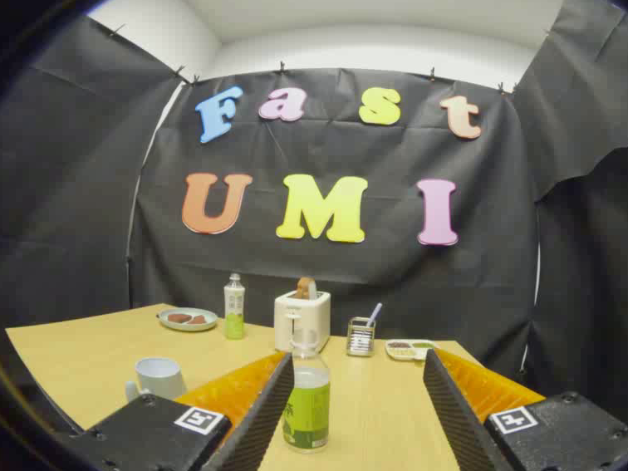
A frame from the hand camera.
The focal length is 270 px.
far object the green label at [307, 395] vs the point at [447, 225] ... The point at [447, 225]
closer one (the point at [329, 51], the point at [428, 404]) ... The point at [428, 404]
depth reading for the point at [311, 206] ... 1033 millimeters
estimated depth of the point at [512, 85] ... 938 millimeters
